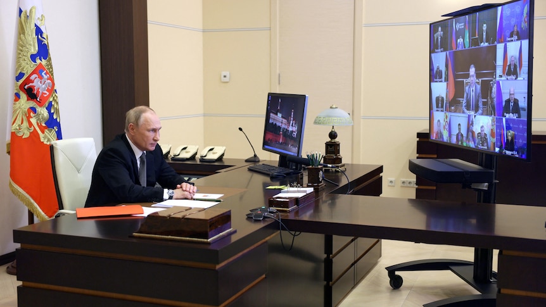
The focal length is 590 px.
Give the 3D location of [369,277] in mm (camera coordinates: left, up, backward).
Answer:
(-692, -890, -4203)

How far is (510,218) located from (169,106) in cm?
438

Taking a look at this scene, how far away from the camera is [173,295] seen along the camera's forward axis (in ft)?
6.86

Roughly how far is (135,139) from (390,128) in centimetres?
359

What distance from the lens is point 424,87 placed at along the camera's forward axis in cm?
609

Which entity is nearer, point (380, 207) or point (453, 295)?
point (380, 207)

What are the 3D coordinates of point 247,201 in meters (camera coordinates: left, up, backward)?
(0.12, -0.24, -2.91)

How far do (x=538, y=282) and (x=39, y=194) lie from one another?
339 cm

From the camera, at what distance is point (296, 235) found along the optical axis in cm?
289

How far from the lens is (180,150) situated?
15.7 ft

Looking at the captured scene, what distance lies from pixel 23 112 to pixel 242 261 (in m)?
2.71

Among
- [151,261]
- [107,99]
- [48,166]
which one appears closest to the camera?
[151,261]

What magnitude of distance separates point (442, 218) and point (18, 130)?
3069 millimetres

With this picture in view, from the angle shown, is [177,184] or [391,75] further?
[391,75]

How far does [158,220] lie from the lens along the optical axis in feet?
7.12

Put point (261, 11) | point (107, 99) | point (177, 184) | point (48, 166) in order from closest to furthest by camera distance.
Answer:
point (177, 184) < point (48, 166) < point (107, 99) < point (261, 11)

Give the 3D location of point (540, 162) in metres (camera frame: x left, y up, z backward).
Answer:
(-2.38, -0.08, -5.21)

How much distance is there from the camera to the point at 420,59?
6.08m

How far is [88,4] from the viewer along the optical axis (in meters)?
5.15

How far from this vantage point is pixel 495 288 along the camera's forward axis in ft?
11.5

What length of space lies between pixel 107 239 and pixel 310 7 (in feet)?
15.9

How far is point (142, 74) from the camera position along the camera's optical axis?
530cm

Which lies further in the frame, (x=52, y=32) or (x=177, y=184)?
(x=52, y=32)
